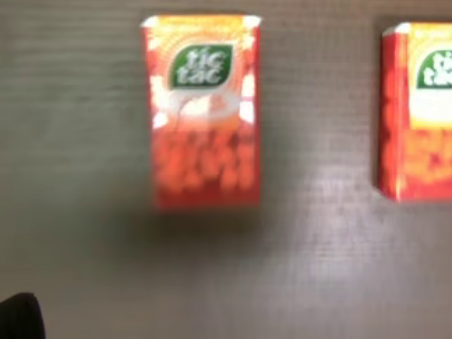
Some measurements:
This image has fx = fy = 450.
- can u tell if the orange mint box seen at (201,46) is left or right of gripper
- The answer is left.
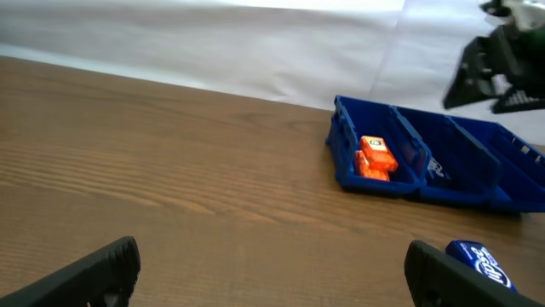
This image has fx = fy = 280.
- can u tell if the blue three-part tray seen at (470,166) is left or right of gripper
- The answer is right.
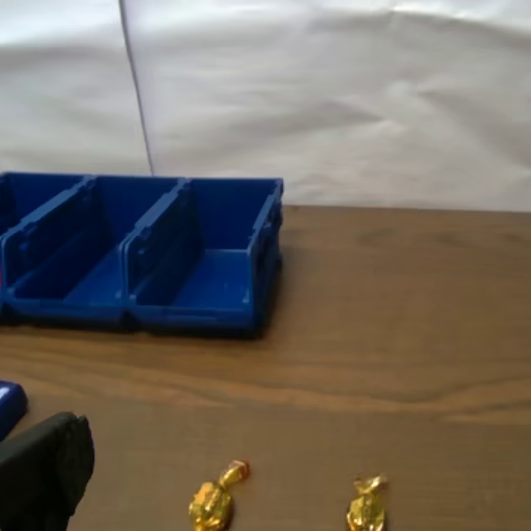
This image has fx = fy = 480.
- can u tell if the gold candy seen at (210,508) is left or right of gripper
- The answer is left.
